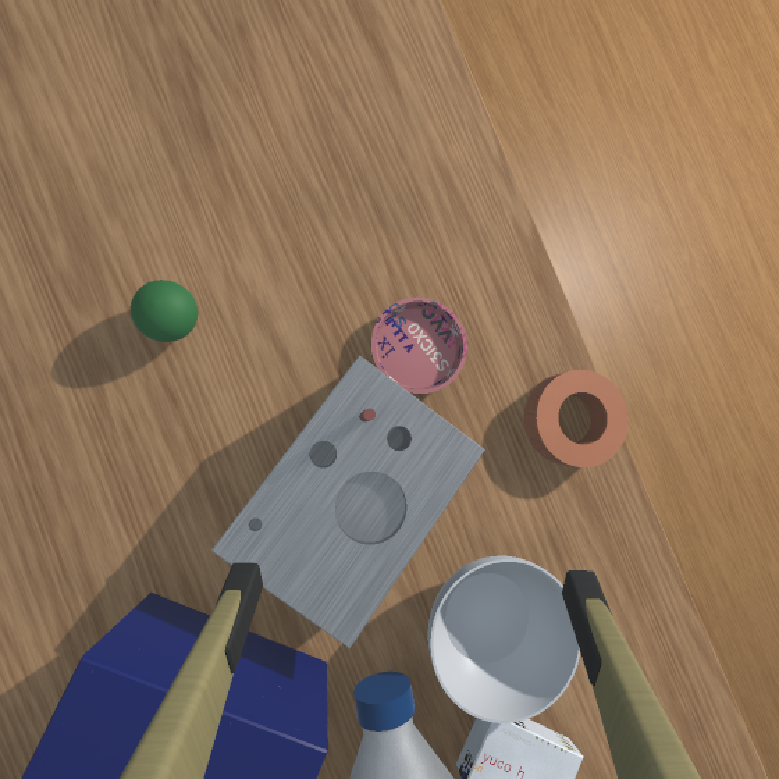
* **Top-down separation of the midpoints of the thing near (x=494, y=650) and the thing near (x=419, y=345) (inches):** 7
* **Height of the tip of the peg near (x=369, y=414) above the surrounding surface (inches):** 1
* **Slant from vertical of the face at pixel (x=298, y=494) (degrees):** 90
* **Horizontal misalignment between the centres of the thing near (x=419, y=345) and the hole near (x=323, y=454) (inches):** 3
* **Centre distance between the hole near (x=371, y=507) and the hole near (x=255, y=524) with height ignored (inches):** 2
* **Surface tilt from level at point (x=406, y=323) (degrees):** 0
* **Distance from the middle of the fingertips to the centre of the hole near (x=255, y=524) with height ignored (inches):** 2
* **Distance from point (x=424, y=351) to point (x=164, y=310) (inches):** 6
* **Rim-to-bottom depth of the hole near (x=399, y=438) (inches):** 1
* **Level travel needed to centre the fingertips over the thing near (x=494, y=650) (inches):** 4
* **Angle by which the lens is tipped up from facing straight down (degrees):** 9
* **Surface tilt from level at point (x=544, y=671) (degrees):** 68
